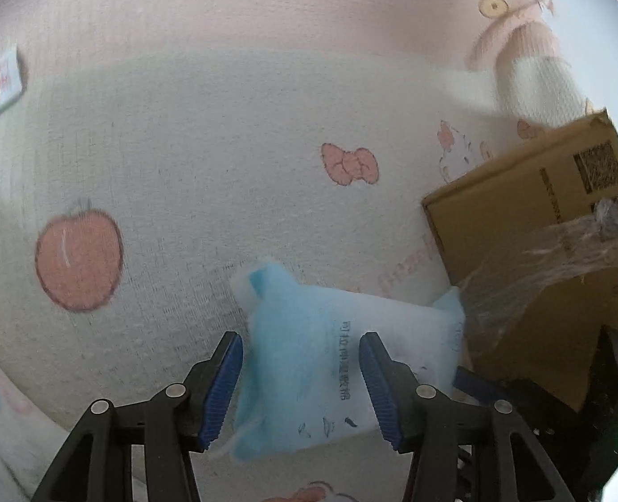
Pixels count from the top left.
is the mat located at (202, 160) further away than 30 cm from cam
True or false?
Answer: False
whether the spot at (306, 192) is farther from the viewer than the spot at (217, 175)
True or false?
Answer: True
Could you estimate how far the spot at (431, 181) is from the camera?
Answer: The camera is separated from the spot at (431, 181) by 25.6 cm.
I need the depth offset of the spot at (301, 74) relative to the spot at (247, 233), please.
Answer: Relative to the camera, the spot at (301, 74) is deeper than the spot at (247, 233) by 5.1 cm.
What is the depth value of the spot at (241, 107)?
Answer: Seen from the camera, the spot at (241, 107) lies at a depth of 17.1 cm.
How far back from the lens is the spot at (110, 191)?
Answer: The scene depth at the spot at (110, 191) is 12.0 cm.
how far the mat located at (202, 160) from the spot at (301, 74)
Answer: Between the mat located at (202, 160) and the spot at (301, 74), the distance is 12.9 cm.
